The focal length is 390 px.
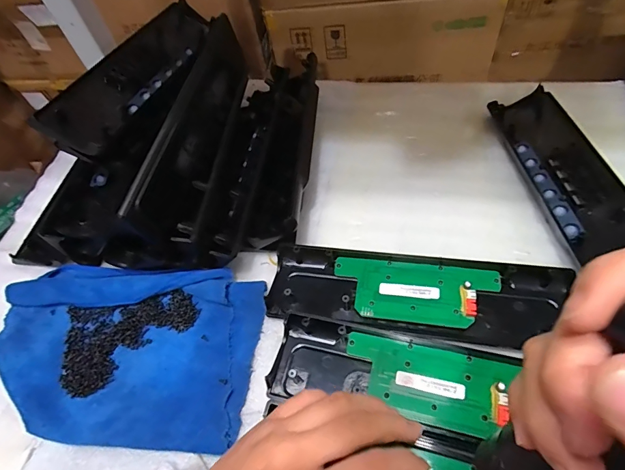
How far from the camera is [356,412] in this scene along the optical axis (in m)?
0.228

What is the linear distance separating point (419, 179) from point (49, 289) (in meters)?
0.387

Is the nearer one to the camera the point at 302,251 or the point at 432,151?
the point at 302,251

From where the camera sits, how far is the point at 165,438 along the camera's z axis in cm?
29.7

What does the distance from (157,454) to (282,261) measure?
181 mm

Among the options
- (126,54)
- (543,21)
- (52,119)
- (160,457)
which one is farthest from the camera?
(543,21)

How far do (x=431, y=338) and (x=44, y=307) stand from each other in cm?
35.7

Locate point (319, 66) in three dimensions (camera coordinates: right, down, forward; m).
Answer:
(0.019, -0.444, 1.025)

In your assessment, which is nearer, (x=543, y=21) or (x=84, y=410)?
(x=84, y=410)

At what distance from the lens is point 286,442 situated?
0.714 ft

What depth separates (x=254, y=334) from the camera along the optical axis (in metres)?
0.335

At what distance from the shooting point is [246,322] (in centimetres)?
34.1

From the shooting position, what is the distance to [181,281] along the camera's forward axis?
0.360 m

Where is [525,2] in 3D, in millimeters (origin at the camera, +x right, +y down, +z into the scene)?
(466, -509, 851)

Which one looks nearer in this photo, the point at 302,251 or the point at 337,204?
the point at 302,251

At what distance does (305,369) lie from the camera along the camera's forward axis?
1.023ft

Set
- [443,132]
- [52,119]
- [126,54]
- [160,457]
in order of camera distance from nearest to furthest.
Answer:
[160,457] < [52,119] < [126,54] < [443,132]

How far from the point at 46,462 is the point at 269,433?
207 mm

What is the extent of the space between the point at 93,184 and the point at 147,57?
0.143 meters

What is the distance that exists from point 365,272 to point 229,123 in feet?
0.677

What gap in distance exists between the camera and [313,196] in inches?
16.36

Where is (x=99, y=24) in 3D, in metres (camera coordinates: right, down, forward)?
(-0.292, -0.289, 0.533)

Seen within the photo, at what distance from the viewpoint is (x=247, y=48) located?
46.86 inches
